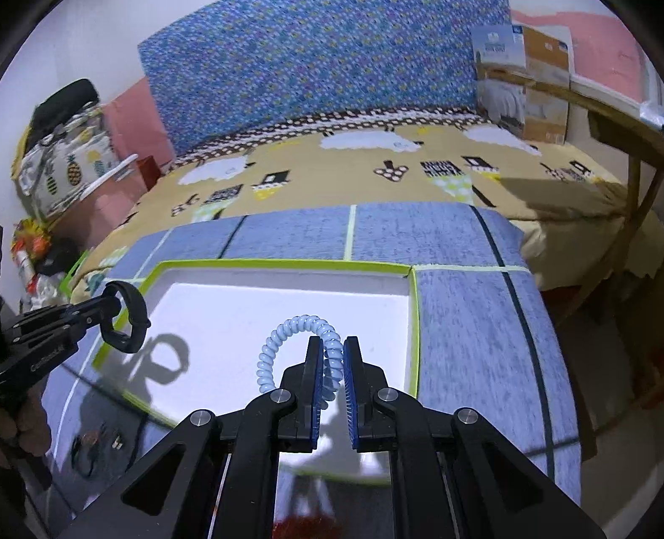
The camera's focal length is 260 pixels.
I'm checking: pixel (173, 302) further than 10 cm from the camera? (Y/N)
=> Y
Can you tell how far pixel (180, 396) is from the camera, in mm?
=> I'd say 167 mm.
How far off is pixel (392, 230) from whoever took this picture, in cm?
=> Its depth is about 27.7 cm.
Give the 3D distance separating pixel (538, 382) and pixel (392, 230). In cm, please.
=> Straight line: 20.9 cm.
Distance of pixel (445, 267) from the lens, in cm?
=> I'd say 22.7 cm.
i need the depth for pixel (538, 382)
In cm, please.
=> Looks like 12.9 cm.
